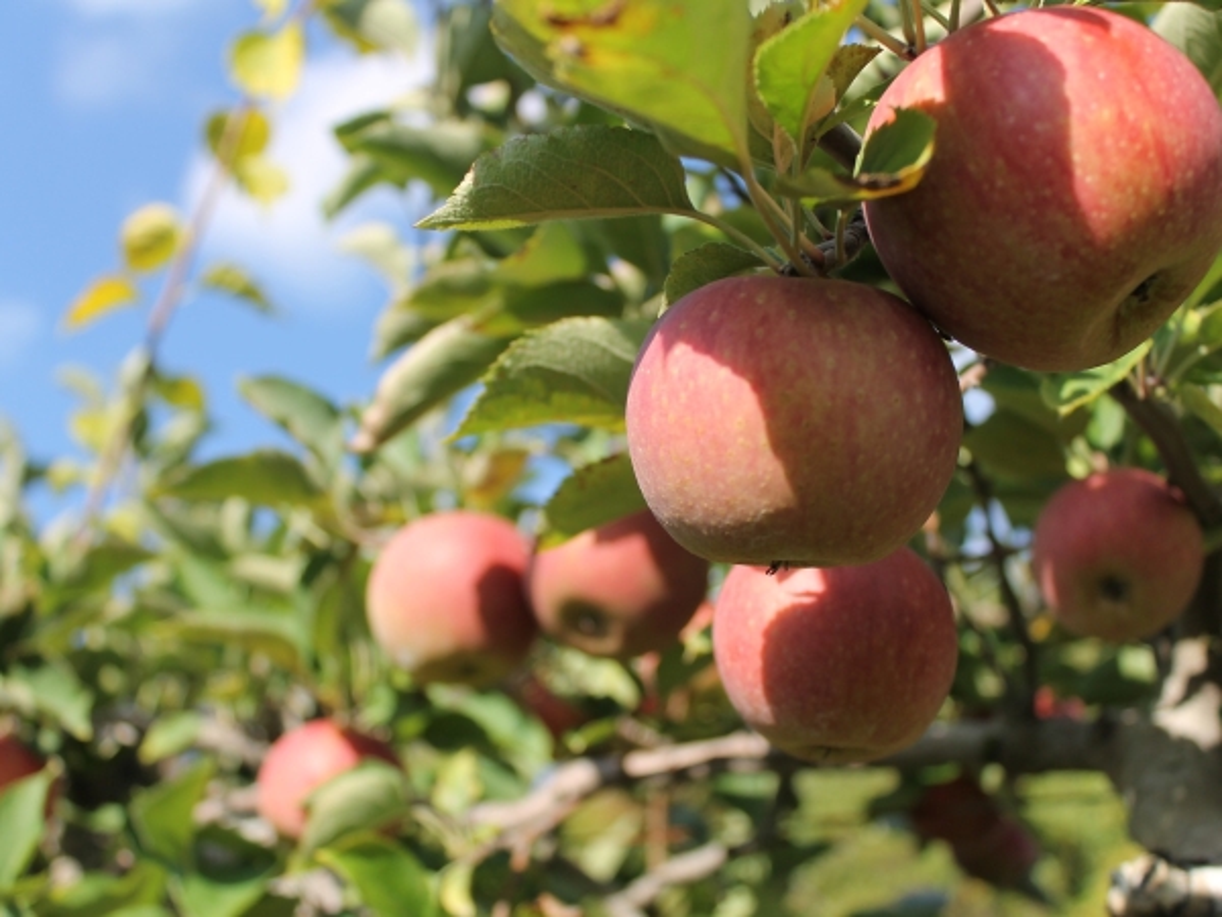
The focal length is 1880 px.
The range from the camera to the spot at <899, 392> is 42.6 centimeters.
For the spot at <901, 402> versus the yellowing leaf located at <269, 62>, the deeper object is the yellowing leaf located at <269, 62>.
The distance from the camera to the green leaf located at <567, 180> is 45.2 centimeters.
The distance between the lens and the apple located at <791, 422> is 42.5 centimeters.
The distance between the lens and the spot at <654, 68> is 38.0 centimeters.
